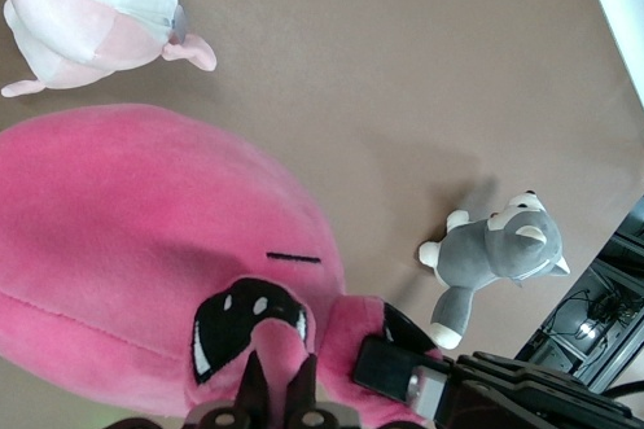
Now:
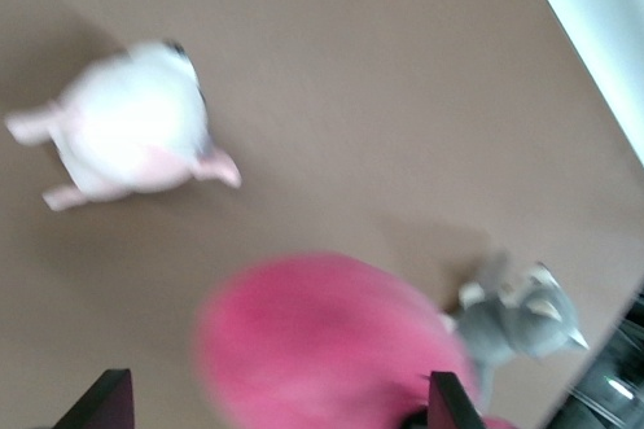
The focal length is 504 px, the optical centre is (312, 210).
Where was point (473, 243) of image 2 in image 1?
[462, 165]
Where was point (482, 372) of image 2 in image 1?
[461, 294]
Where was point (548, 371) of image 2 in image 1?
[527, 301]
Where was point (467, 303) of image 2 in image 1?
[452, 228]
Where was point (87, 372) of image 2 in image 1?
hidden
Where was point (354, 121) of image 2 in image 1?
[343, 22]
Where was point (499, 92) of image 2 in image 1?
[499, 2]
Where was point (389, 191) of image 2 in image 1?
[378, 104]
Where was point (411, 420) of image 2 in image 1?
moved
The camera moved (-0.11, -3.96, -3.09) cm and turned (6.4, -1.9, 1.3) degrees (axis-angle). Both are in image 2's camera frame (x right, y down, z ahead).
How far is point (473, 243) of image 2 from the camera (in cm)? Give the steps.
In image 1: (462, 165)
Lens distortion: small
Without the rotation = (462, 165) rotated by (-6.4, 1.9, -1.3) degrees = (479, 218)
Shift in y = 218 - 243 = -25 px
Pixels from centre = 218 - 210 = 8 px
Depth = (focal length * move down - pixels from centre * move ahead) / shift = (504 * (-3.96) - 8 * (-3.09)) / (-25) = (-1995.84 - (-24.72)) / (-25) = -1971.12 / (-25) = 78.8 cm
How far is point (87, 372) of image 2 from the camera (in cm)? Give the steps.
In image 1: hidden, so can't triangulate
Estimated depth: about 56.4 cm
